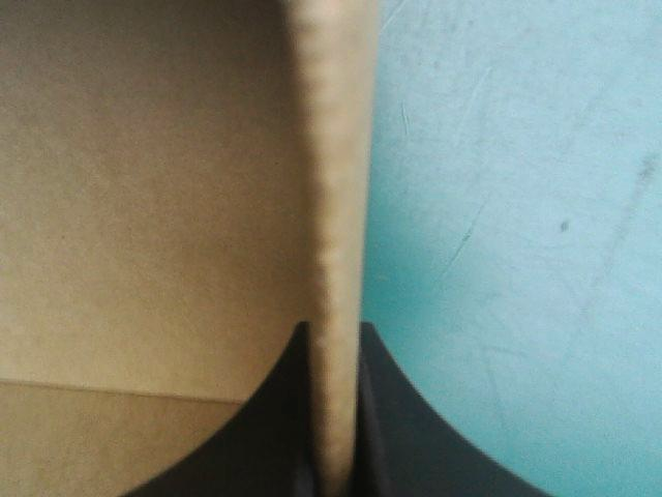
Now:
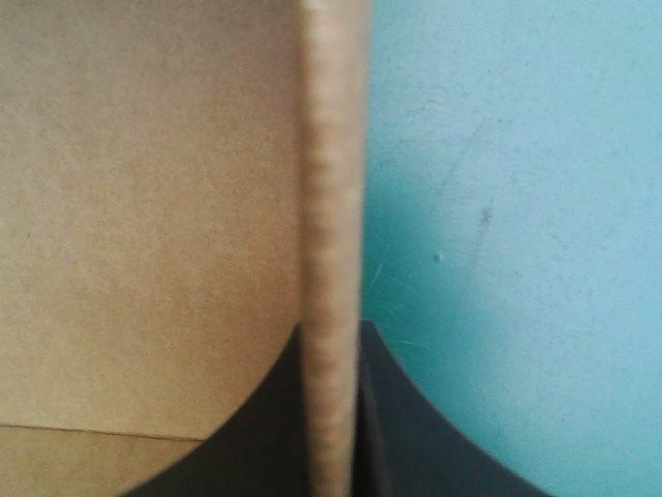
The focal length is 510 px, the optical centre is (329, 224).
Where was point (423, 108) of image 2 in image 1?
out of view
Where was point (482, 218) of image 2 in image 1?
[648, 170]
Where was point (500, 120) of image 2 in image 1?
out of view
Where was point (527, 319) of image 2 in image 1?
out of view
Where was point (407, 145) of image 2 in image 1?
[539, 35]
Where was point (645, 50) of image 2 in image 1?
out of view
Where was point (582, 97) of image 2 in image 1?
out of view
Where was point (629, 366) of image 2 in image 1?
out of view
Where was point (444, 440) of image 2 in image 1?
on the gripper
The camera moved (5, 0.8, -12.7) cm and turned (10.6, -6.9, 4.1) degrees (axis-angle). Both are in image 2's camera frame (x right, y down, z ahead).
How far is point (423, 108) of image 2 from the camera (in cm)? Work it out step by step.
Match in image 1: out of view, so can't triangulate
Depth by eye ≈ 32.0 cm
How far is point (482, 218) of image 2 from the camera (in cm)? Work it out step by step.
Match in image 1: (648, 170)
Lens distortion: small
Without the rotation = (648, 170) rotated by (-10.6, 6.9, -4.1) degrees = (736, 237)
Parallax in x = 736 - 482 = 254 px
Pixels from centre = 736 - 329 = 407 px
Depth = (focal length · move right - pixels from centre · move ahead) / parallax = (510 · 5 - 407 · (-12.7)) / 254 = (2550 - (-5168.9)) / 254 = 7718.9 / 254 = 30.4 cm
